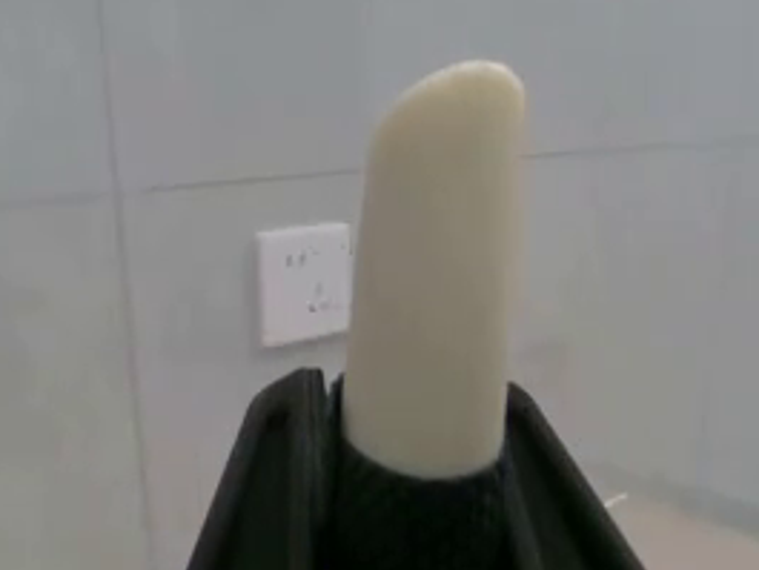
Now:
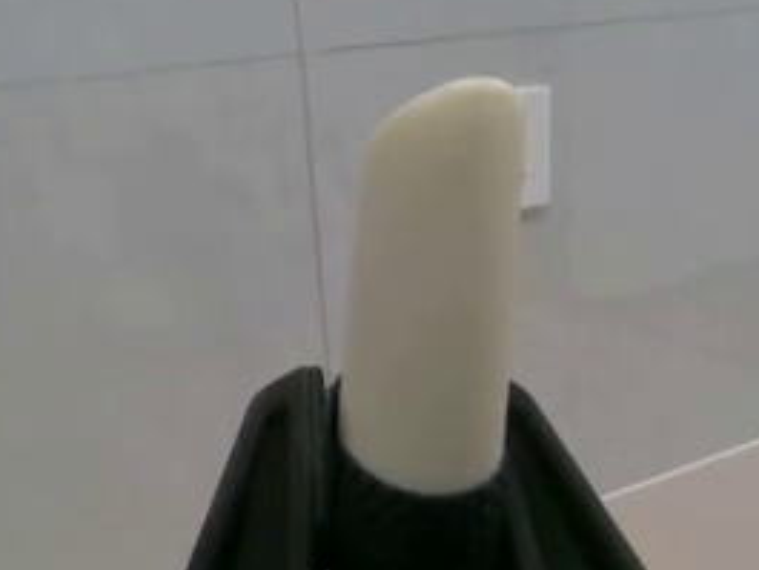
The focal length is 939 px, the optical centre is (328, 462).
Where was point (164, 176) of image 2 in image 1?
out of view
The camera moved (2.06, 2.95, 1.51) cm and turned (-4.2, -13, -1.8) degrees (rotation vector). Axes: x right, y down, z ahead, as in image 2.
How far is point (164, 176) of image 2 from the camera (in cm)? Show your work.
In image 1: out of view, so can't triangulate
Estimated depth ≈ 46.9 cm
